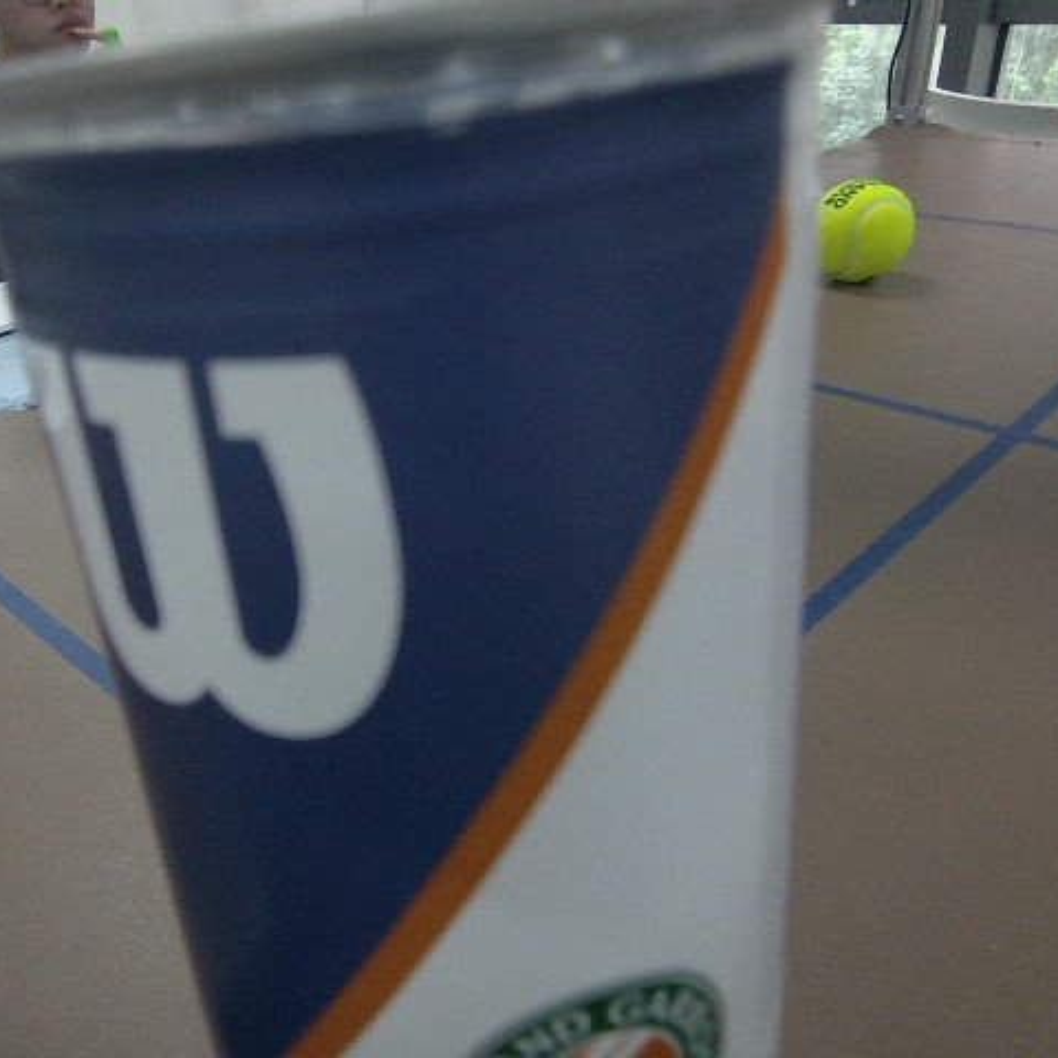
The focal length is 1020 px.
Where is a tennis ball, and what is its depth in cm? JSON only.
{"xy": [867, 214], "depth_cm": 66.4}
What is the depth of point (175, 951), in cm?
26.2
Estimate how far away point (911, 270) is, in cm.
71.6
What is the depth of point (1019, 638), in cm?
35.2
